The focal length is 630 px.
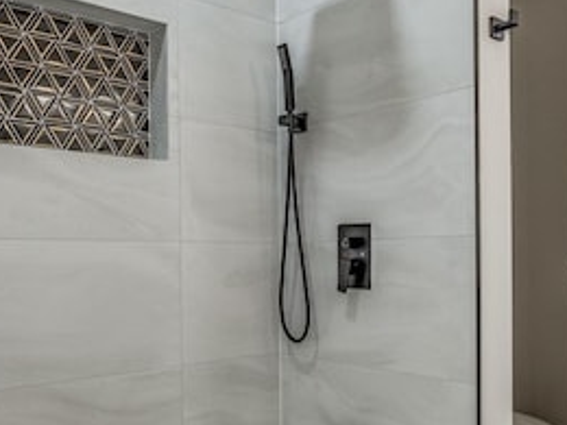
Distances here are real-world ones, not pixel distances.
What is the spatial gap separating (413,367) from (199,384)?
0.69m

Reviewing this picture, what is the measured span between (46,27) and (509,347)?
154 centimetres

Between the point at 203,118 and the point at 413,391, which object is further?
the point at 203,118

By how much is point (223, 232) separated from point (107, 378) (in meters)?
0.57

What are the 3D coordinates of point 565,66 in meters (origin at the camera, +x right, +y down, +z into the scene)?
(1.14, -0.58, 2.47)

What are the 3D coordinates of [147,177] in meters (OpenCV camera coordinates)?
(-0.39, -0.09, 1.92)

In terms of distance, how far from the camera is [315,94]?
209 cm

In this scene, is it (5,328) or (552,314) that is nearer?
(5,328)

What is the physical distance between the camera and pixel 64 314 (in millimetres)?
1750

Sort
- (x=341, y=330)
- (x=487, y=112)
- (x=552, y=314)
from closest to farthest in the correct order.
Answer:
(x=487, y=112)
(x=341, y=330)
(x=552, y=314)

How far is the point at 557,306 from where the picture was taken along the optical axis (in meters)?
2.45

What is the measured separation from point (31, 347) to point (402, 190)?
1.08 metres

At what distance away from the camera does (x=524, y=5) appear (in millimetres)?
2667

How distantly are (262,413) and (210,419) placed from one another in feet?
0.68

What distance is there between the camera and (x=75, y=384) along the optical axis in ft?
5.76

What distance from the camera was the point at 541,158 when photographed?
2542 millimetres

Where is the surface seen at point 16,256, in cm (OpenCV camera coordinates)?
(-67, 12, 170)

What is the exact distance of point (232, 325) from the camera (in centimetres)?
207

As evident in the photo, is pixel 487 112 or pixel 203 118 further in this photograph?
pixel 203 118

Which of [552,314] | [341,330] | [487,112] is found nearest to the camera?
[487,112]

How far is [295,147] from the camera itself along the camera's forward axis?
7.10ft

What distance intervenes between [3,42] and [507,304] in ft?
4.93

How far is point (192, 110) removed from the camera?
203 cm
